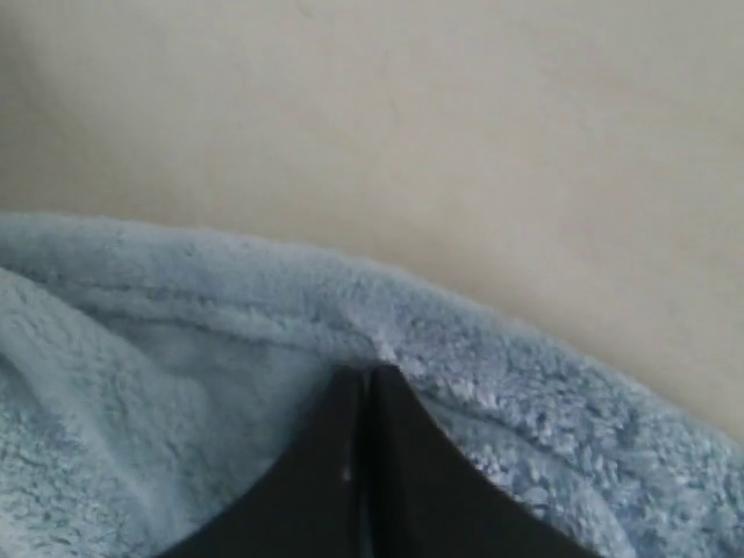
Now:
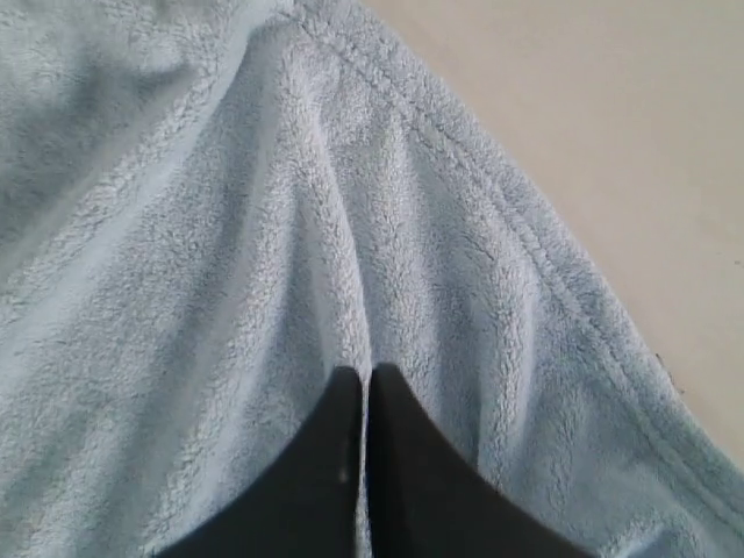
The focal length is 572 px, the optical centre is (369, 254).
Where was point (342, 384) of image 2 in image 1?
on the gripper
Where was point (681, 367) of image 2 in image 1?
out of view
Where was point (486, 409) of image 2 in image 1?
out of view
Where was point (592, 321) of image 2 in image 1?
out of view
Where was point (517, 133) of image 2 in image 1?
out of view
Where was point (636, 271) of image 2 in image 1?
out of view
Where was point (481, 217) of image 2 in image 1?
out of view
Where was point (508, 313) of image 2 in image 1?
out of view
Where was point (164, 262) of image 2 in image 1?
out of view
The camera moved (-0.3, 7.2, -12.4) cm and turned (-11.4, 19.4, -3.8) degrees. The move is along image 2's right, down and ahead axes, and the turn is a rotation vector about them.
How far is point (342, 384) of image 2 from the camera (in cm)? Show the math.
Match in image 1: it moves with the camera, so can't triangulate
Depth by eye: about 10.6 cm
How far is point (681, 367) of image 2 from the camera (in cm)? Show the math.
Match in image 1: out of view, so can't triangulate
Depth by eye: about 26.3 cm
